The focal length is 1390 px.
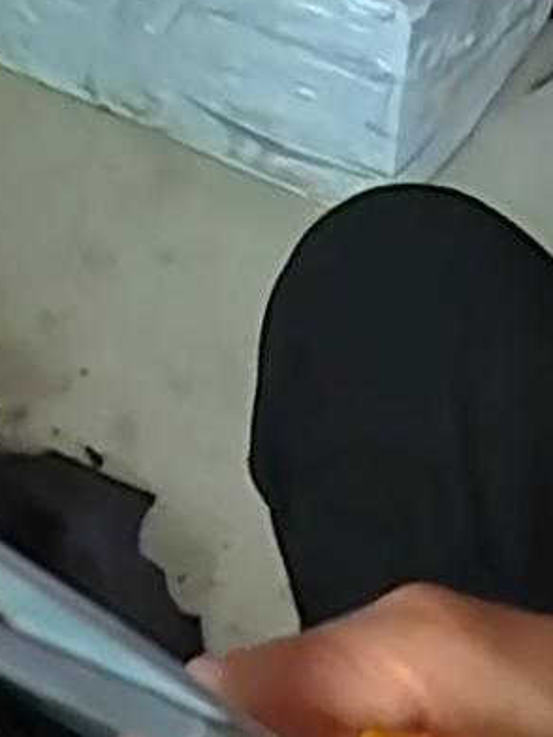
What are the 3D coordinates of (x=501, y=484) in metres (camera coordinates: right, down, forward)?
(0.078, 0.039, 0.491)

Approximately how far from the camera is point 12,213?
1.115 meters

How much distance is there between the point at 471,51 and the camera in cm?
108.6

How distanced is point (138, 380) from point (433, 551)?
1.891 feet

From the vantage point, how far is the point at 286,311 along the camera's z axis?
0.519m

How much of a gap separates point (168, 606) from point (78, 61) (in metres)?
0.522

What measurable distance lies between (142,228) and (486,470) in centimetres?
65.7

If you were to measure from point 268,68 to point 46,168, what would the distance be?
204mm

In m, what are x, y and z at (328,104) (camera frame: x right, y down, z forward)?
(0.041, -0.209, 1.084)

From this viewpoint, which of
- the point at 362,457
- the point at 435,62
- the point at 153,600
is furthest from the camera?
the point at 435,62

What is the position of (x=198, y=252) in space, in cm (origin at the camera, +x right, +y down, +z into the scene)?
(-6.2, -9.2, 110.4)

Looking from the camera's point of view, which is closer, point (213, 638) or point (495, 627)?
point (495, 627)

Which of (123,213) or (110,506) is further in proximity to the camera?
(123,213)

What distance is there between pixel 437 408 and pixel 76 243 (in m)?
0.648

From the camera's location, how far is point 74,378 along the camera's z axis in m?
1.041

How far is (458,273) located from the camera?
51.6 cm

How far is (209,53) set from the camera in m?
1.107

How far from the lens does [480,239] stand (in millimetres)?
525

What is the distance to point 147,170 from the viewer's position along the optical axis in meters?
1.126

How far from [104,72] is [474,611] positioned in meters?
0.977

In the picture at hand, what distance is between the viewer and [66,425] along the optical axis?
101.0cm

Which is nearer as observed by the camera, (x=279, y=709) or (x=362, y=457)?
(x=279, y=709)

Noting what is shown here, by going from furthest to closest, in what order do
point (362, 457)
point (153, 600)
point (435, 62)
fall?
point (435, 62) > point (153, 600) > point (362, 457)
